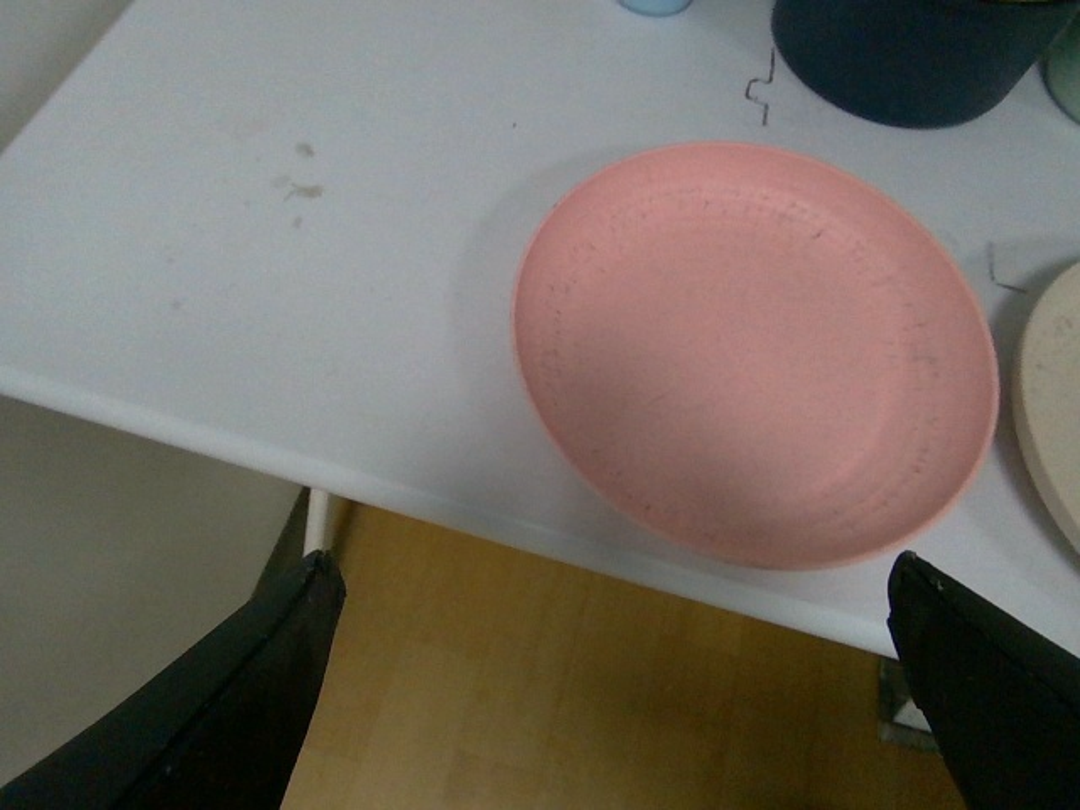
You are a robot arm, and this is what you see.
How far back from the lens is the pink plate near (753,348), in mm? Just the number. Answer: 337
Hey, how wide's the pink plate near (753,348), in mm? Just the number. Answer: 221
